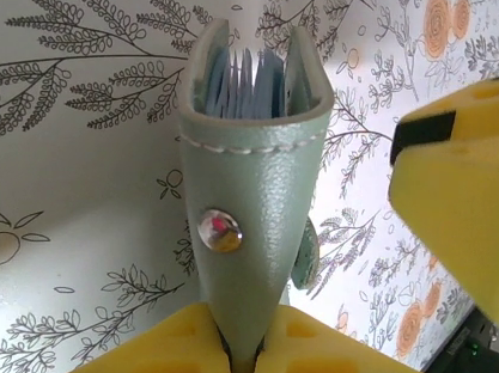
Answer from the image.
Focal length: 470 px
What's the planar correction from the current tool axis to the metal stud at <219, 227>? Report lengths in centimeters. Round it.
0 to the left, 4 up
Could you estimate how far the metal stud at <219, 227> is from the camera? Report lengths in centimeters. Round it. Leave out the unit.
6
